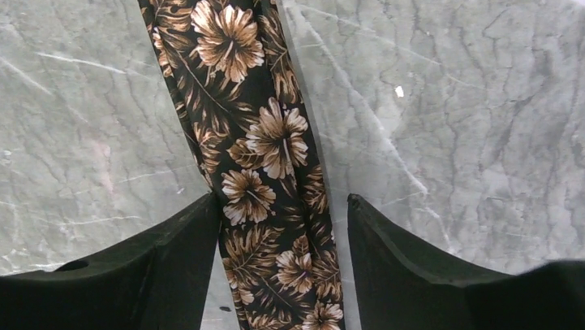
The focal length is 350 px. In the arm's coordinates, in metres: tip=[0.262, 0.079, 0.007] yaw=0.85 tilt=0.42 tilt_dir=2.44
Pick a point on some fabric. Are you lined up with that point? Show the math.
Fabric: pixel (208, 5)
Where the gripper would land: (281, 202)
Error right in the image ~ -0.021 m
Error up in the image ~ 0.077 m
Image right, in the arm's axes = (cos(yaw), sin(yaw)) = (cos(0.85), sin(0.85)) = (0.660, 0.751)
Image up, in the arm's axes = (-sin(yaw), cos(yaw)) = (-0.751, 0.660)
Move = error right * image right + error up * image up = -0.021 * (0.660, 0.751) + 0.077 * (-0.751, 0.660) = (-0.072, 0.035) m
New position = tip + move = (0.262, 0.079) + (-0.072, 0.035) = (0.190, 0.114) m
Length of the move = sqrt((-0.072)**2 + 0.035**2) = 0.080 m
Lined up (within 0.02 m)? 0.080 >= 0.02, so no
